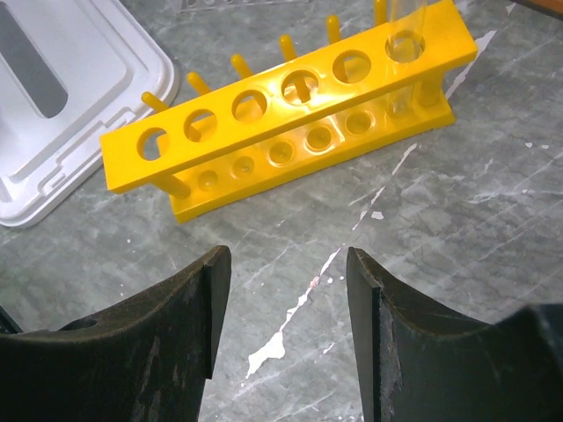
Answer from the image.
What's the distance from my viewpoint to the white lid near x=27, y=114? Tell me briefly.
Maybe 35.5 centimeters.
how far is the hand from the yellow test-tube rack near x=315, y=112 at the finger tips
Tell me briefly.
It measures 10.2 centimeters.
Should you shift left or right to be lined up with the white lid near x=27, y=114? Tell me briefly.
The white lid near x=27, y=114? left.
